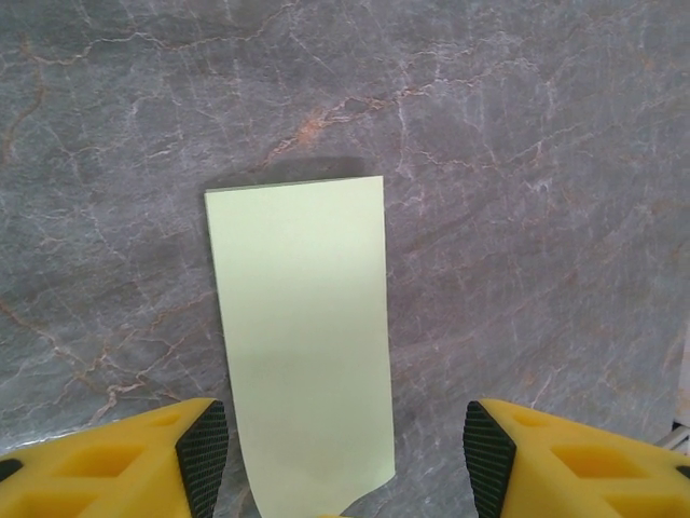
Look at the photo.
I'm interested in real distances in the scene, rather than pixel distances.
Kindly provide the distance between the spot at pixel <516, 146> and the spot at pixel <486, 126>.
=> 1.4 in
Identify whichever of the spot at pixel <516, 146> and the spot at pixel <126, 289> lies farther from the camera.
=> the spot at pixel <516, 146>
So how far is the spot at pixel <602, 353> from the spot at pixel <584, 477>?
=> 16.9 in
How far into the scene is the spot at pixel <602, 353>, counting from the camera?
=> 16.9 in
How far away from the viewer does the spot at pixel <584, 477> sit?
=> 2.7 in
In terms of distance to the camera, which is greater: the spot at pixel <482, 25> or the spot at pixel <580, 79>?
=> the spot at pixel <580, 79>
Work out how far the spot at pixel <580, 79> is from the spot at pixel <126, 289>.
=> 14.1 in
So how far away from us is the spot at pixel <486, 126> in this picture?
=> 11.2 in
